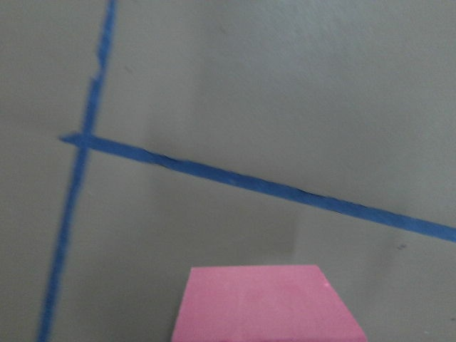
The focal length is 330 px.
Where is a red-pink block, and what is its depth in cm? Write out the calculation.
Pixel: (233, 303)
Endpoints: (182, 303), (343, 303)
Size in the image = 343 - 182 = 161 px
Real size ≈ 8.6 cm
Distance = focal length * real size / size in the image = 330 * 8.6 / 161 = 17.6 cm
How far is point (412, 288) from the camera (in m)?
0.239
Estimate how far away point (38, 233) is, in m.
0.247
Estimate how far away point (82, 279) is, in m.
0.247
